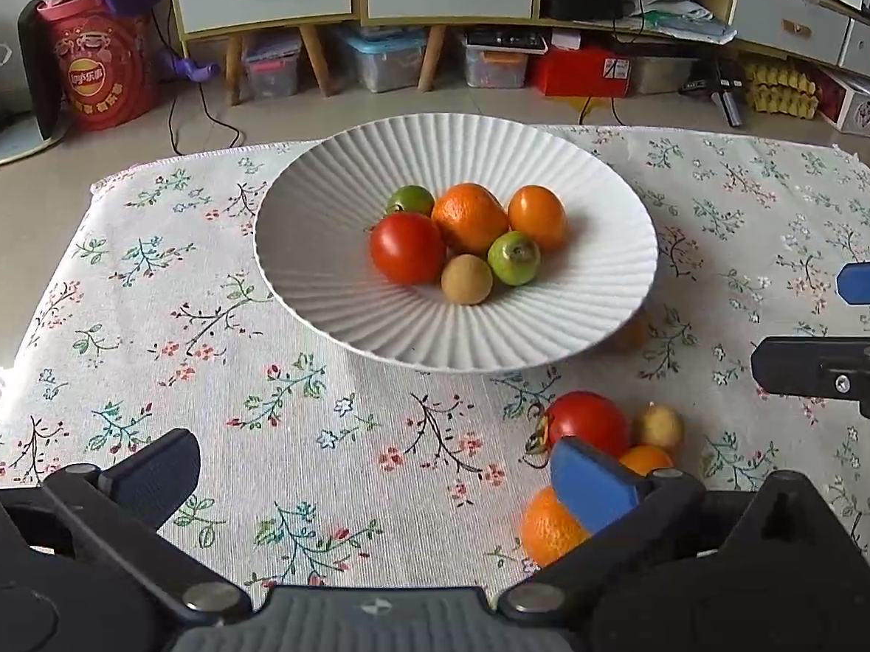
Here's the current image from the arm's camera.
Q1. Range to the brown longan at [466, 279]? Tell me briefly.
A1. The distance between the lens and the brown longan at [466, 279] is 10.4in.

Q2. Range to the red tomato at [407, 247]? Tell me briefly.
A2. The distance between the lens and the red tomato at [407, 247] is 10.5in.

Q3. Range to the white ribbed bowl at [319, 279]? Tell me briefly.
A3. The distance between the lens and the white ribbed bowl at [319, 279] is 10.4in.

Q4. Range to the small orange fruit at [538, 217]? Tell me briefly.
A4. The distance between the lens and the small orange fruit at [538, 217] is 10.6in.

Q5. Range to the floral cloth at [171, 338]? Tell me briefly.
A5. The distance between the lens and the floral cloth at [171, 338] is 11.0in.

